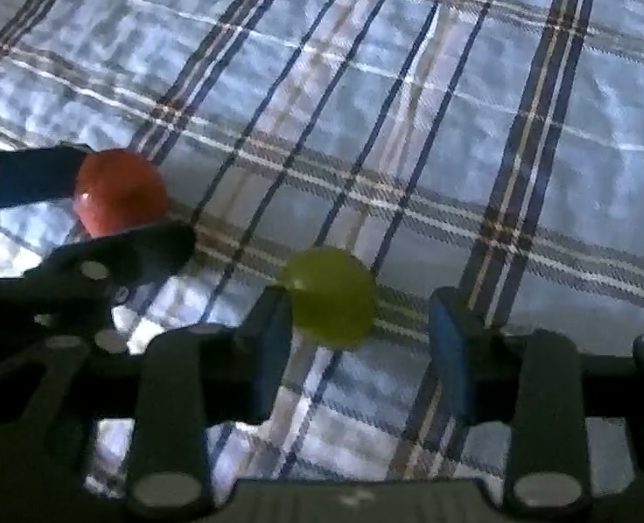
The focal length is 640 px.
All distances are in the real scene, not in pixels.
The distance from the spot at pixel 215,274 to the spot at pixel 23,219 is 3.0 inches.
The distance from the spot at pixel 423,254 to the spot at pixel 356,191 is 1.2 inches.
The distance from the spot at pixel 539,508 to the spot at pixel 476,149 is 6.6 inches.
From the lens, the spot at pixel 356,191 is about 8.2 inches away.
